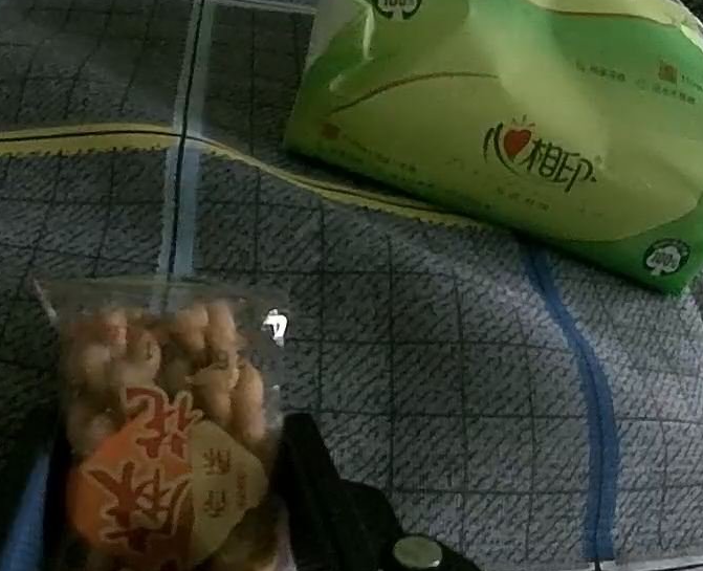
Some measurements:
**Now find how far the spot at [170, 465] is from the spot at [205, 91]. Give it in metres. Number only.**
0.14

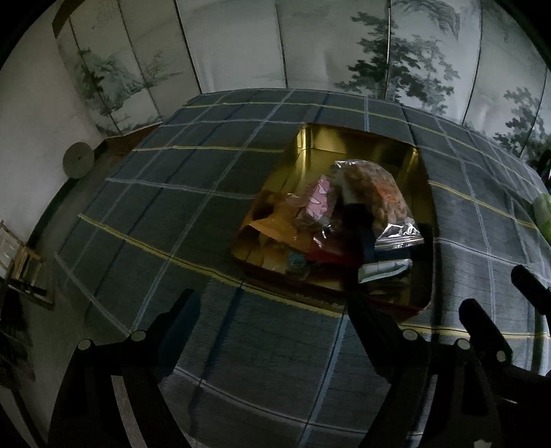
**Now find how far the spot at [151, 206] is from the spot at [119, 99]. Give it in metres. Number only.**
1.67

